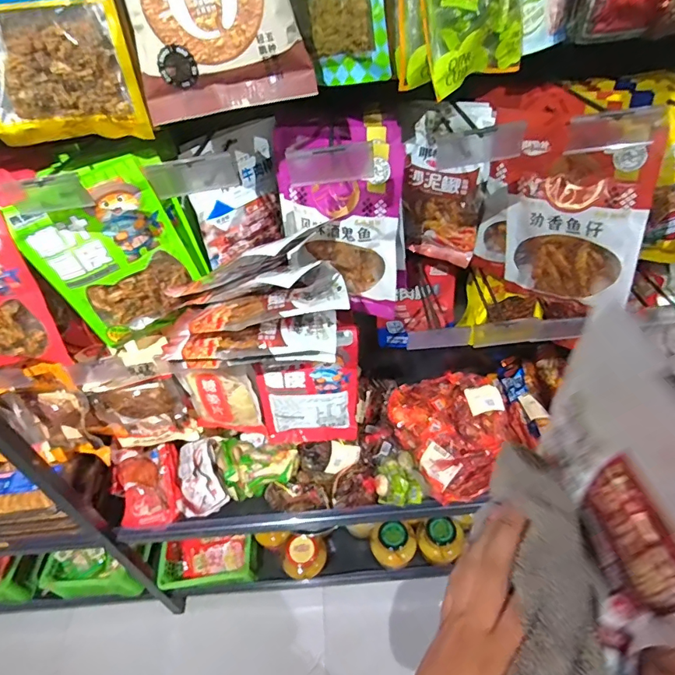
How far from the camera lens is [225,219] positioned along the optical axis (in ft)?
2.503

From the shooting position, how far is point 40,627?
60.69 inches

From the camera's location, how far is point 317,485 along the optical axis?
3.575ft

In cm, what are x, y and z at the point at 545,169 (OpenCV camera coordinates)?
(29.4, -23.8, 65.2)

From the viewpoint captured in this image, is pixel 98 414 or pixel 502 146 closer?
pixel 502 146

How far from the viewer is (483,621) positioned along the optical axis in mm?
274

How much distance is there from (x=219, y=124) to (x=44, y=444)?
75.4 cm

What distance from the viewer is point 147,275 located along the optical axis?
706 mm

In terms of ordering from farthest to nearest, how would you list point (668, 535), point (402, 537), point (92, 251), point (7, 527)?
1. point (402, 537)
2. point (7, 527)
3. point (92, 251)
4. point (668, 535)

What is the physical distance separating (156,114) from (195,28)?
4.14 inches

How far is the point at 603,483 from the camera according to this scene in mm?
237

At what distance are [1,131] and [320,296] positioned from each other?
0.449 m

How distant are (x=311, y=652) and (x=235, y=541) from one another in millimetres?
417

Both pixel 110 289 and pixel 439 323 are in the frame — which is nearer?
pixel 110 289

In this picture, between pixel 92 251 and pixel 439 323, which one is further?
pixel 439 323

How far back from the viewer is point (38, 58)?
20.18 inches

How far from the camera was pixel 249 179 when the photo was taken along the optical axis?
76.4 centimetres

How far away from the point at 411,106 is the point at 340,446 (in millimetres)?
736

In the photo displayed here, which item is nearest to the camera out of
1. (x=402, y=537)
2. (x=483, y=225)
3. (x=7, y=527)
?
(x=483, y=225)

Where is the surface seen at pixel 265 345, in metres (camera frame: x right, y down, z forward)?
(-0.106, 0.011, 0.676)

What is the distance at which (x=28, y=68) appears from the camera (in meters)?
0.520

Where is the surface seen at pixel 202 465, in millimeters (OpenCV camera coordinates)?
(-332, 315, 1129)

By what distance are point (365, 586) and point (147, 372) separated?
1.018 meters
